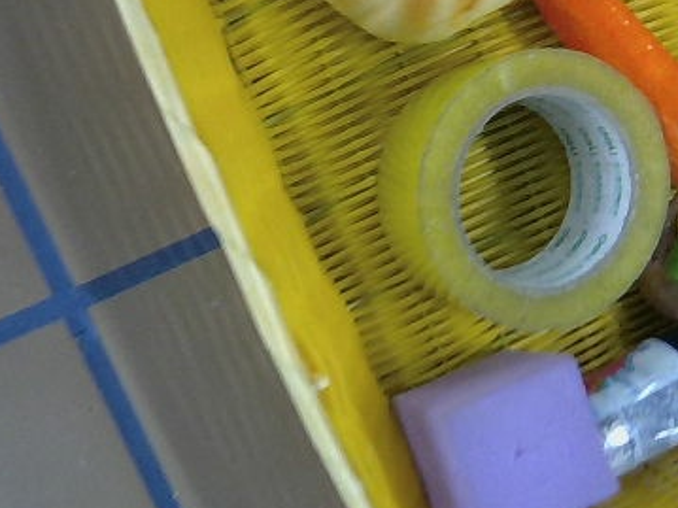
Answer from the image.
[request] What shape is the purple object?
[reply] A block, roughly a cube
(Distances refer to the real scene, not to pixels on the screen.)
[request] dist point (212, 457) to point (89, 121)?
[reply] My estimate is 5.9 inches.
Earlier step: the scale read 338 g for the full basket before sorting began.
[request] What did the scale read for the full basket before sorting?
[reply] 338 g
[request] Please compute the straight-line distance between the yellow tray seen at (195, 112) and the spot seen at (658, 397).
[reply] It's about 8.6 inches.
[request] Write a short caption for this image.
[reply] A yellow woven basket of assorted items sits beside a surface marked with blue lines.
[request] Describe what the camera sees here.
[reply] A yellow woven basket with a pale rim holds a roll of clear tape, a purple block, an orange item and a shiny, silvery object, with a few other things cut off at the edges. To the left of the basket is a grey-brown surface marked with crossing blue lines.
